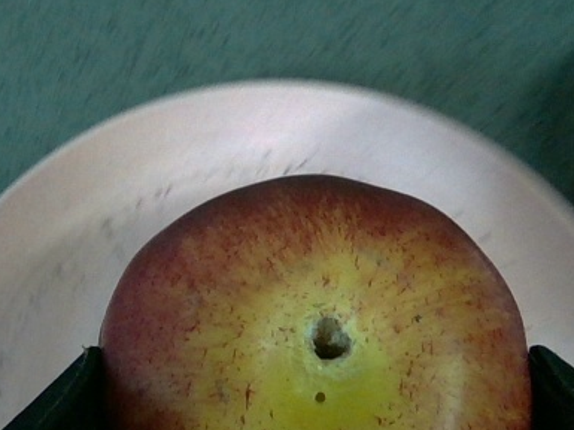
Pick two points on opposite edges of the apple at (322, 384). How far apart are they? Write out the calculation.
Real span ~ 6.3 cm
Endpoints: (106, 390), (528, 379)
Span in the image = sqrt((528 - 106)**2 + (390 - 379)**2) = 422 px
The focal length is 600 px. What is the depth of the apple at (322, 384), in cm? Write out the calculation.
Distance from the camera = focal length * real span / span in the image = 600 * 6.3 / 422 = 9.0 cm
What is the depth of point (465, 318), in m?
0.08
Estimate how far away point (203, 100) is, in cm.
21.1
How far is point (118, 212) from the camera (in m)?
0.22
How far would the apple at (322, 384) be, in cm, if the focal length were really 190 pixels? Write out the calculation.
Distance from the camera = focal length * real span / span in the image = 190 * 6.3 / 422 = 2.8 cm
